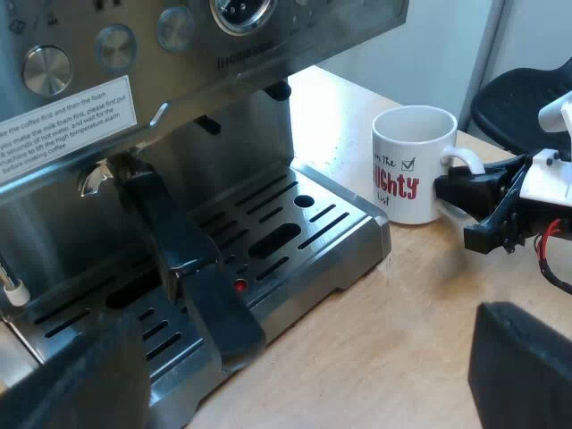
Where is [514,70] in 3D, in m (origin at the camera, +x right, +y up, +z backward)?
(0.506, 0.362, -1.252)

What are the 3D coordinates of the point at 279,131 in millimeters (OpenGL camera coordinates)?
(-13, 90, -507)

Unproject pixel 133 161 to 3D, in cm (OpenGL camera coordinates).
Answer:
(-8.3, 3.5, -28.4)

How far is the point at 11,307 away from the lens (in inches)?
14.89

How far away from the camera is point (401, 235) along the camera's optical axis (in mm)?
549

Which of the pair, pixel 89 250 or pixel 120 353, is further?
pixel 89 250

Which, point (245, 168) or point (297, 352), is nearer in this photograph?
point (297, 352)

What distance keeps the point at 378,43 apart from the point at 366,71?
93 mm

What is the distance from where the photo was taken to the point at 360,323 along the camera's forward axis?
0.464m

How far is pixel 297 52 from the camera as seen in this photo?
302mm

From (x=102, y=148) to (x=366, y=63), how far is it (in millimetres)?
1386

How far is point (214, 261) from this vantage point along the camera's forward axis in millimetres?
241

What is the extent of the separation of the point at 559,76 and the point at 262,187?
1010 millimetres

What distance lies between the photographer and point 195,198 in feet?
1.531

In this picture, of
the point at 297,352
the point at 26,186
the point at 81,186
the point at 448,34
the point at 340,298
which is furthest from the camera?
the point at 448,34

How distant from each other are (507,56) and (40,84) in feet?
4.302

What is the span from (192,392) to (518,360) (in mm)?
304

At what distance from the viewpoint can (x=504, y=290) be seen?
502 millimetres

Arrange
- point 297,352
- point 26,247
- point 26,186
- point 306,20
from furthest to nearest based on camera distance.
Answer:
point 297,352
point 26,247
point 306,20
point 26,186

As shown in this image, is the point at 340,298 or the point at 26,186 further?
the point at 340,298

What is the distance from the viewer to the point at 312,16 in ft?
0.980

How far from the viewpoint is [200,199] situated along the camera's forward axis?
47.2 cm

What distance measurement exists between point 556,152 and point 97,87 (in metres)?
0.367
